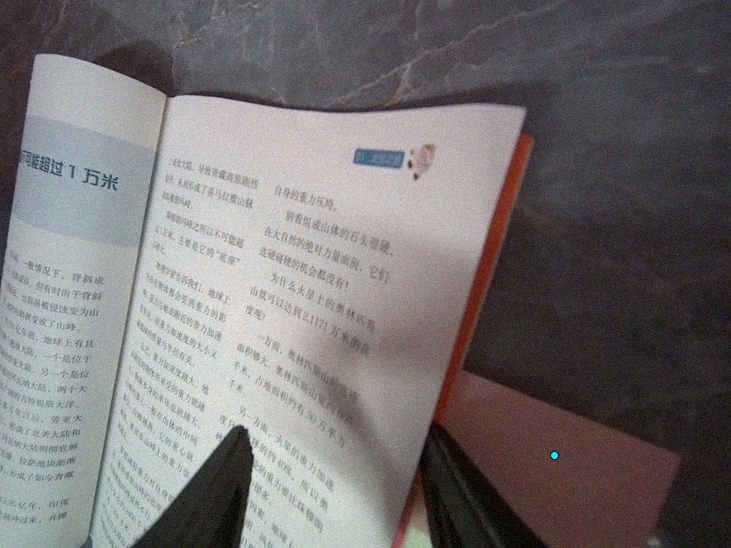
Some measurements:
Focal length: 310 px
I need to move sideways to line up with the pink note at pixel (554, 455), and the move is 2.6 inches to the right.
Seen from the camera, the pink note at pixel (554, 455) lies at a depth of 3.5 inches.
